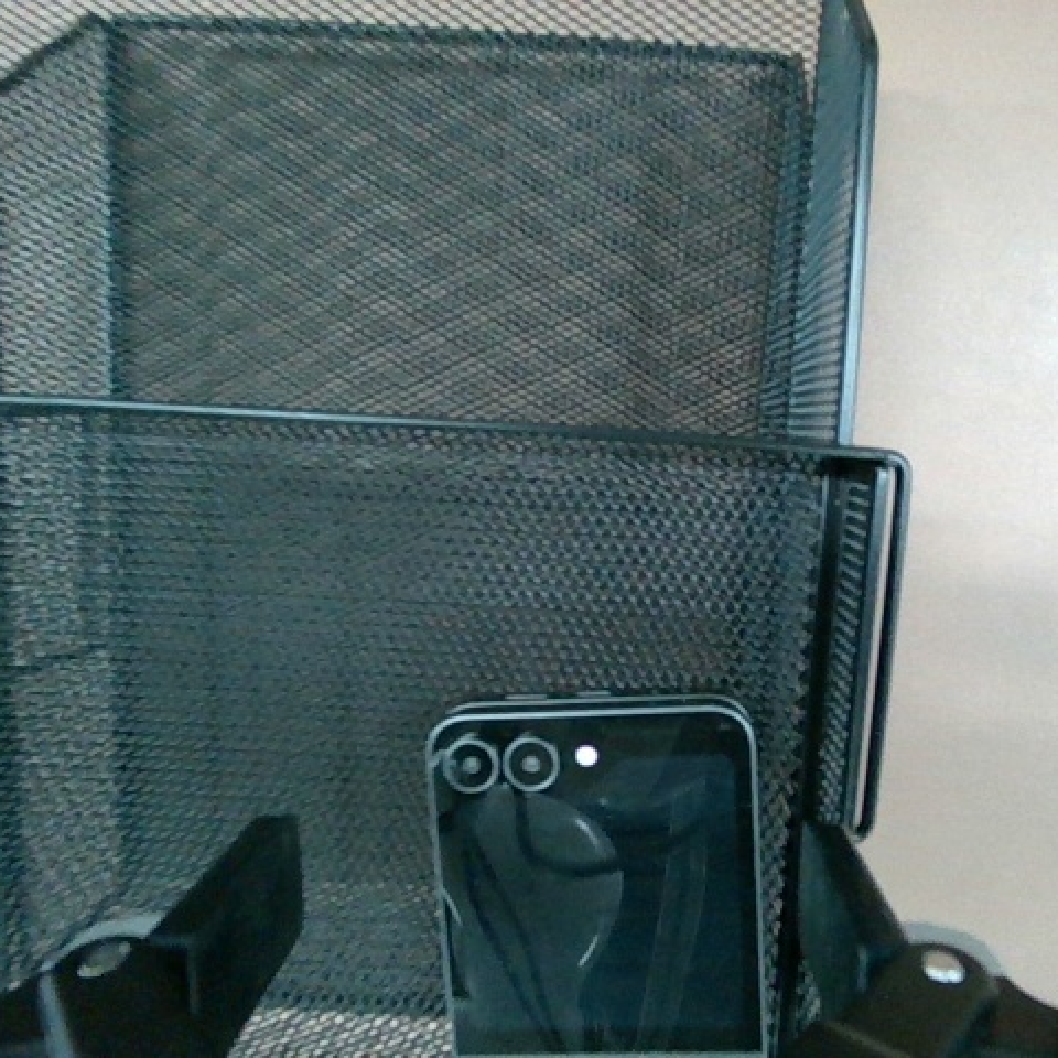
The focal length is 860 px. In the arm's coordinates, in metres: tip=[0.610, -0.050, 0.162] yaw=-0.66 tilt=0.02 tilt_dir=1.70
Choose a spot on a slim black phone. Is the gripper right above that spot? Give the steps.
Slim black phone: pixel (594, 816)
Going straight down, the gripper lands at: (566, 798)
Offset right in the image: about 0.007 m
Offset up in the image: about -0.004 m
Image right, in the arm's axes = (cos(yaw), sin(yaw)) = (cos(-0.66), sin(-0.66)) = (0.790, -0.613)
Image up, in the arm's axes = (-sin(yaw), cos(yaw)) = (0.613, 0.790)
Move = offset right * image right + offset up * image up = 0.007 * (0.790, -0.613) + (-0.004) * (0.613, 0.790) = (0.003, -0.007) m
Target = tip + move = (0.610, -0.050) + (0.003, -0.007) = (0.613, -0.057) m
Distance to move = sqrt(0.003^2 + (-0.007)^2) = 0.008 m
Lined up (within 0.02 m)? 0.008 < 0.02, so yes
